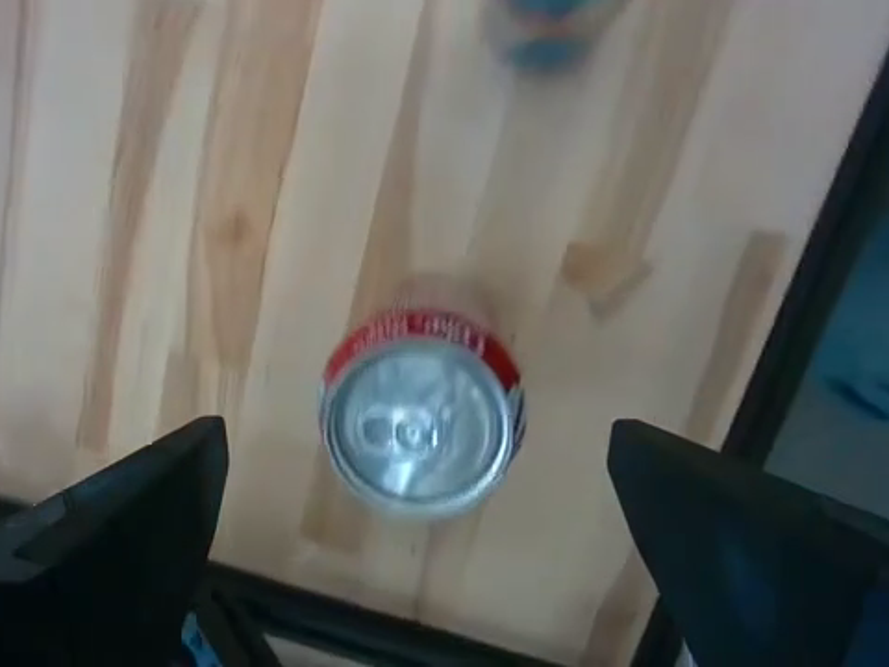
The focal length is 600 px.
| the Coke can @ [423, 391] - width (cm) | 6.2 |
